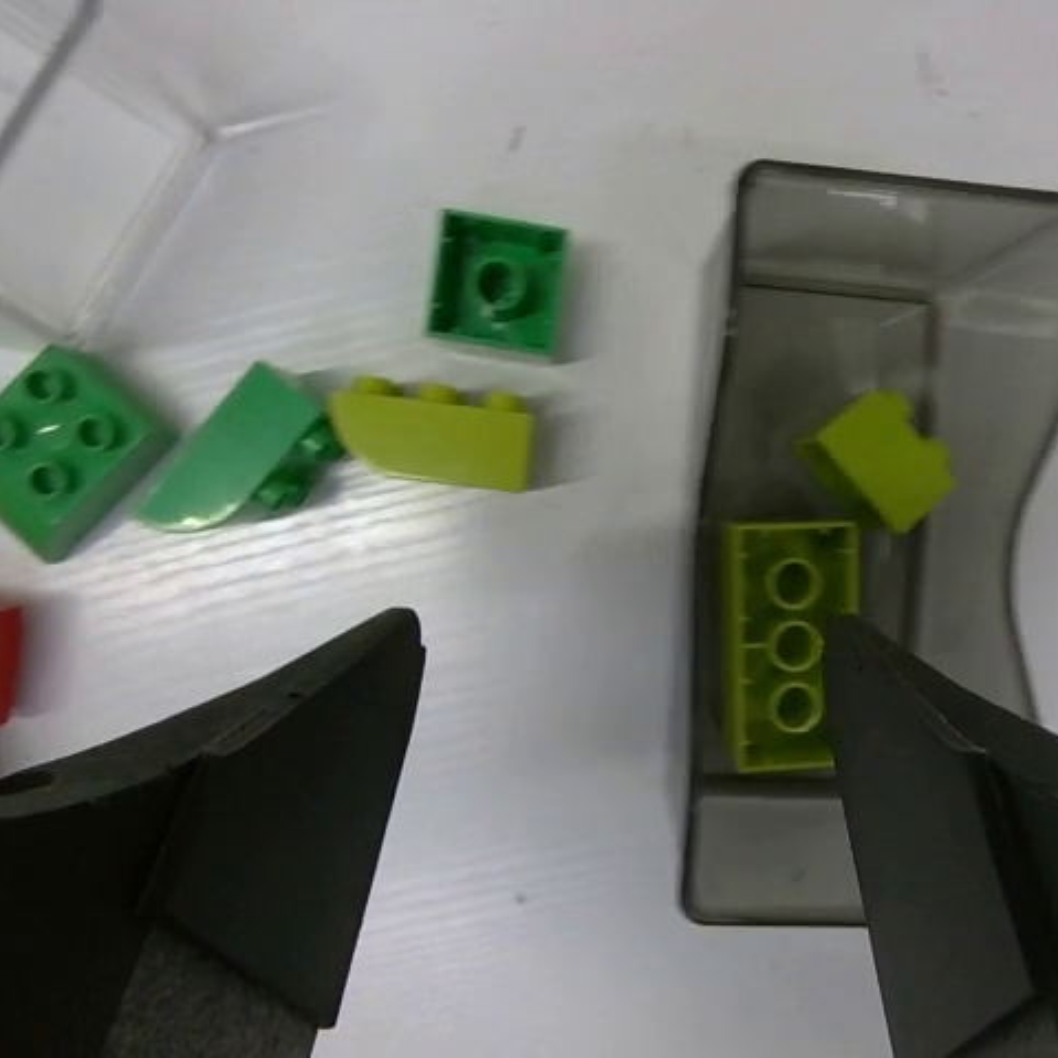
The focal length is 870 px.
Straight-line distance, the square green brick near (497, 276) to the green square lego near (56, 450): 116 mm.
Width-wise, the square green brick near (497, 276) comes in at 32 mm.
